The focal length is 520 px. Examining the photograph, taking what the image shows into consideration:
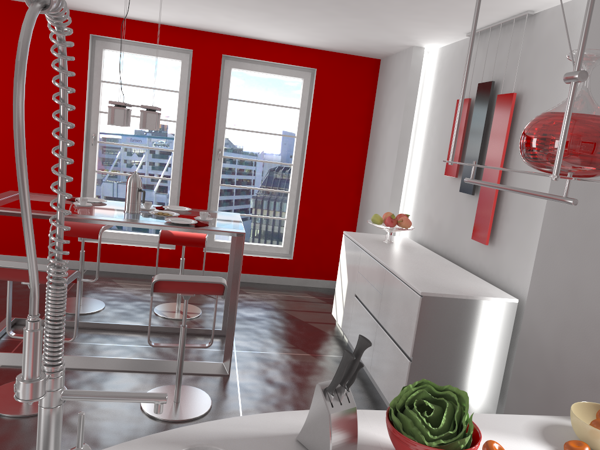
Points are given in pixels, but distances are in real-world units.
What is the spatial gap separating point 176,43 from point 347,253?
278 cm

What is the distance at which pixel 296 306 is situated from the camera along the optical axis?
5203 millimetres

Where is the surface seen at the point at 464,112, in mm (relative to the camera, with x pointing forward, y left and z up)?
(3950, -1249, 853)

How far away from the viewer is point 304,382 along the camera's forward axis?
3578mm

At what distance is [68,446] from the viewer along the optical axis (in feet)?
8.48

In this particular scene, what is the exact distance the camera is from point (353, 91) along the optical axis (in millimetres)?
5648

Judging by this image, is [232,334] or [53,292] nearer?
[53,292]

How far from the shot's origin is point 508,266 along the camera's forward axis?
10.8 feet

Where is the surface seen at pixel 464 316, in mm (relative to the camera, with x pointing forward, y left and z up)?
(3003, -950, -527)

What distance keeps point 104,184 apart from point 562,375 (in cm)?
467

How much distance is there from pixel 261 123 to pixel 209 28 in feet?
3.63

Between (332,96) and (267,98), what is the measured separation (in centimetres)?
71

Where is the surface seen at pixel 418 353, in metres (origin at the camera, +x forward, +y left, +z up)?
(3.00, -0.68, -0.74)

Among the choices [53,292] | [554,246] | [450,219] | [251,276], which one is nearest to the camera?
[53,292]

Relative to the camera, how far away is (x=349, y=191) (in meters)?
5.84

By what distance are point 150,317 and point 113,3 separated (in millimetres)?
2950

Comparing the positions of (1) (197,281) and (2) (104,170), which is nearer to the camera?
(1) (197,281)

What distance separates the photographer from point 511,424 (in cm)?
155

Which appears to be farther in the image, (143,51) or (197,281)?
(143,51)

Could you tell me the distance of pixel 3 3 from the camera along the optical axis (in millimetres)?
4962

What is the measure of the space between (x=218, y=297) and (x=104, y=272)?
4.39ft

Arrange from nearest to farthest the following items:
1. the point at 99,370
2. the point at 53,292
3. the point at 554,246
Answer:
the point at 53,292, the point at 554,246, the point at 99,370

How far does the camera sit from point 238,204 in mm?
5795
